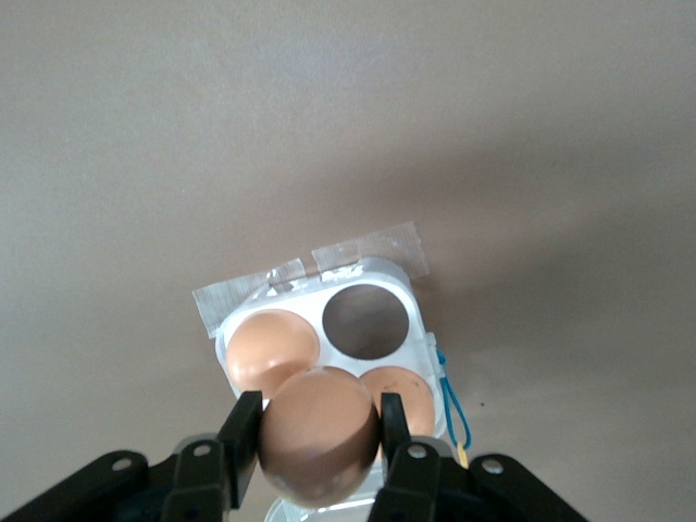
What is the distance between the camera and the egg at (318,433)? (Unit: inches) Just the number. 5.3
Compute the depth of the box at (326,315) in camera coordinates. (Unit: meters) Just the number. 0.207
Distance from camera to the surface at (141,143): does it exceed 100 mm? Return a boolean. True
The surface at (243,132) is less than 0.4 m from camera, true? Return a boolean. True
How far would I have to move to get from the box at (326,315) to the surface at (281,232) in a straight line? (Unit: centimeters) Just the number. 5.2
